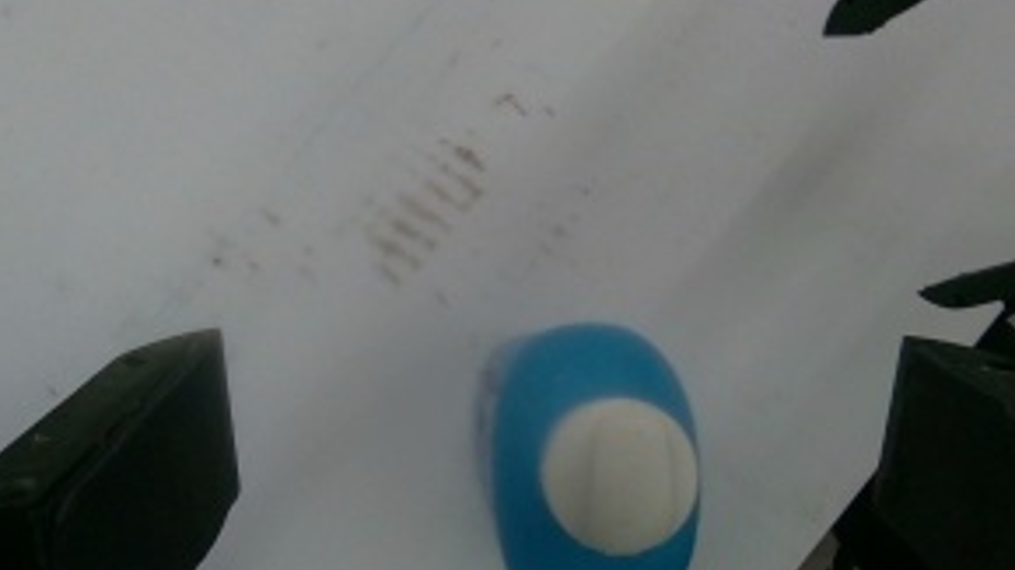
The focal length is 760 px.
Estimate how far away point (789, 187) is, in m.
0.357
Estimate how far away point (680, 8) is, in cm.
36.2
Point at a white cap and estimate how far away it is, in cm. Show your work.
Position in the image: (617, 456)
Opposite edges: (619, 400), (619, 554)
Size in pixels = 554 − 400 = 154 px
True size ≈ 3.3 cm
Distance from the camera = focal length × true size ÷ size in pixels = 760 × 3.3 ÷ 154 = 16.3 cm
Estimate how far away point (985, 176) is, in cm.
36.0
